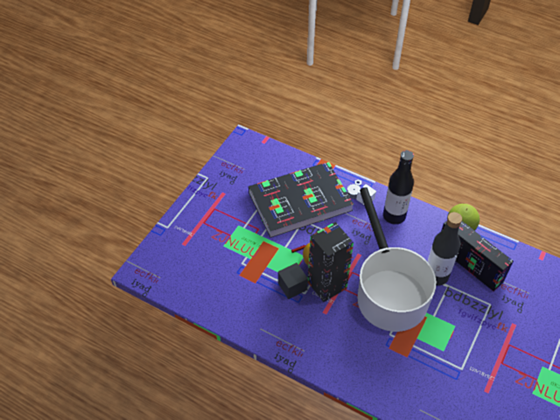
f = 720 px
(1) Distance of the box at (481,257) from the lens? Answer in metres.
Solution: About 1.68 m
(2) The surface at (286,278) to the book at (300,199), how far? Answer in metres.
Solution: About 0.26 m
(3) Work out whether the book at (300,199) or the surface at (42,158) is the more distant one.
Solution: The surface at (42,158)
